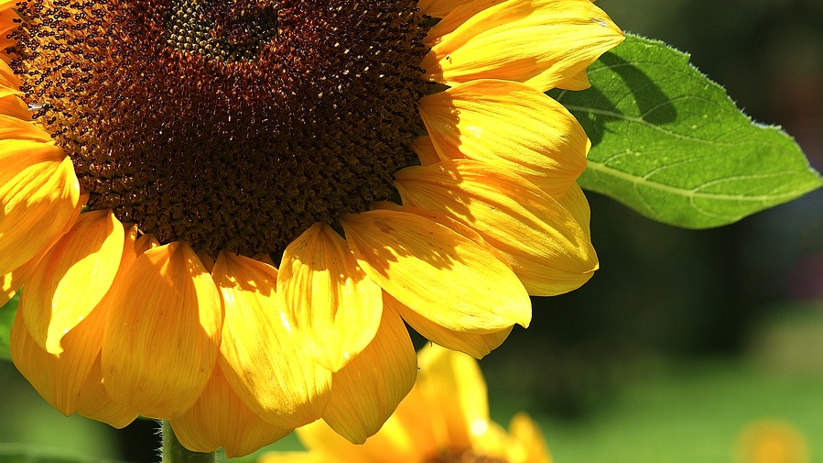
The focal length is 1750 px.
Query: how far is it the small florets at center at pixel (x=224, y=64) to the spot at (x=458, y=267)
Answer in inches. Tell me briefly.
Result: They're about 2.4 inches apart.
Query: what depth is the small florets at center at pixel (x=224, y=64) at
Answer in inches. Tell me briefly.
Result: Roughly 13.3 inches.
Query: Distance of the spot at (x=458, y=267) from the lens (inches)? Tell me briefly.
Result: Maybe 12.2 inches.
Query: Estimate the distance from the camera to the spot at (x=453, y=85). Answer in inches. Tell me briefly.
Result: I'd estimate 12.9 inches.
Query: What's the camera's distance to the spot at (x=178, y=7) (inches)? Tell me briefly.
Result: The spot at (x=178, y=7) sits about 13.6 inches away.
